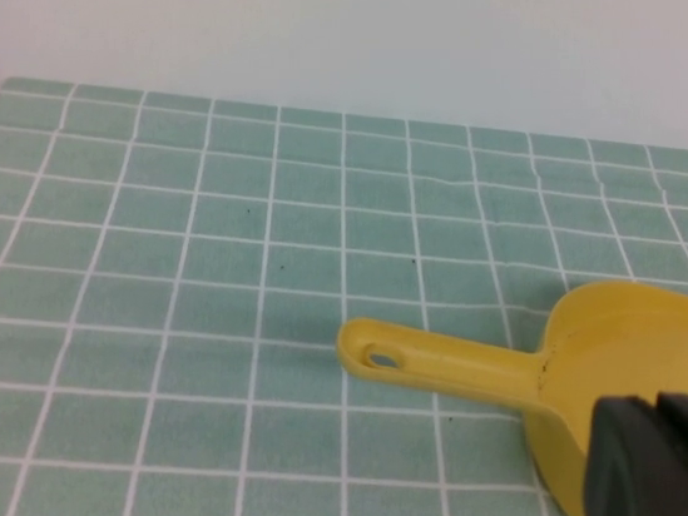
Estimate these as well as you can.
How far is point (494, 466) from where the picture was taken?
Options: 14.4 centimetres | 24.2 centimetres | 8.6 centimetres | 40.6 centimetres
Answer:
40.6 centimetres
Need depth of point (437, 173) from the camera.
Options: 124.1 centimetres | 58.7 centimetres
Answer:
58.7 centimetres
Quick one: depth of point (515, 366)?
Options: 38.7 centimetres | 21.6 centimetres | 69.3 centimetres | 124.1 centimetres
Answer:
38.7 centimetres
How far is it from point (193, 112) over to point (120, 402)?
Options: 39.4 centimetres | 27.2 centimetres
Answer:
27.2 centimetres
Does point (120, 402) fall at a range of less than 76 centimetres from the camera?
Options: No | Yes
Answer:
Yes
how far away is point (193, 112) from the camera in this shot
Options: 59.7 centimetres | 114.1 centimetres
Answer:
59.7 centimetres
